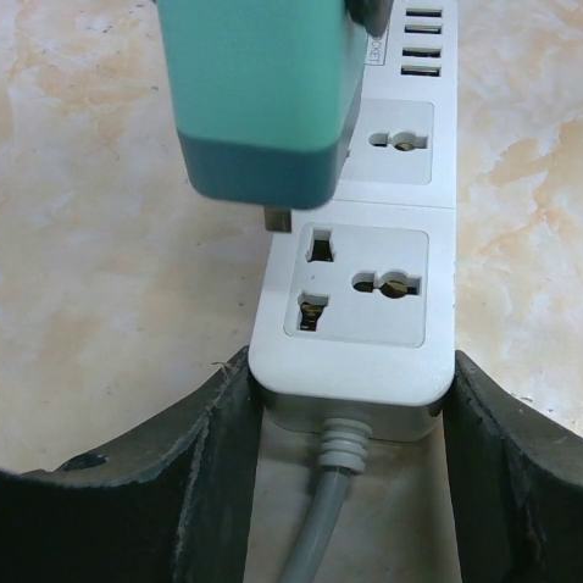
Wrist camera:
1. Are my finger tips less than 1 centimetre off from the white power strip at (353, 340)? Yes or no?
no
